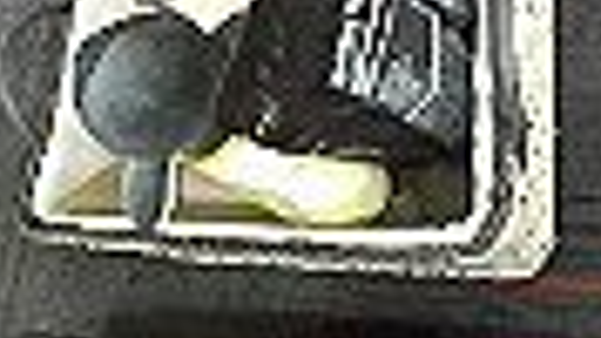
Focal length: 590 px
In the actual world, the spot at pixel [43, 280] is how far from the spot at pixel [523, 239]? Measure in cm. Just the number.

58

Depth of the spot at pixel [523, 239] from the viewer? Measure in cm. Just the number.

37

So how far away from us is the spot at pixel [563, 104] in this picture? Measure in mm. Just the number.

470

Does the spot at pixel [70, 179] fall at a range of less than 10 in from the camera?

no

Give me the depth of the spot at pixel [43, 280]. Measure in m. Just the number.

0.74

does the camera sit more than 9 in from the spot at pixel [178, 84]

yes

